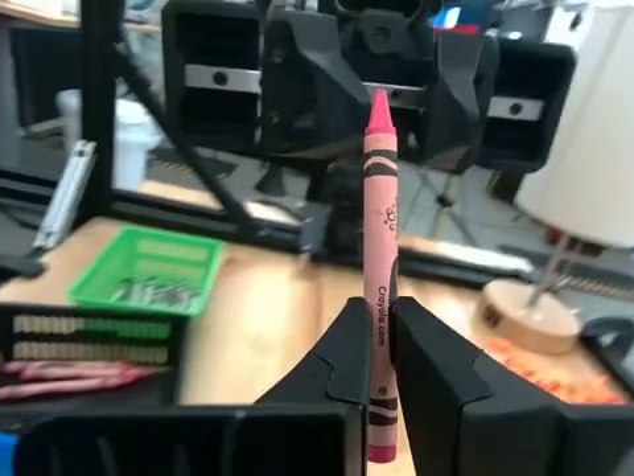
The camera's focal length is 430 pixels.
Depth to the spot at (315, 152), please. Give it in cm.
about 16.8cm
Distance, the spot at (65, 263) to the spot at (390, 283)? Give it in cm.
about 51.5cm
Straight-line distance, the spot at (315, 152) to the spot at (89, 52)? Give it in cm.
about 50.4cm
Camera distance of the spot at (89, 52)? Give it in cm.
about 54.1cm
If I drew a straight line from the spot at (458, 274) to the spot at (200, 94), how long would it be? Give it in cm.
about 56.9cm
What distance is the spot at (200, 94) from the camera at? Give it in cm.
about 20.8cm
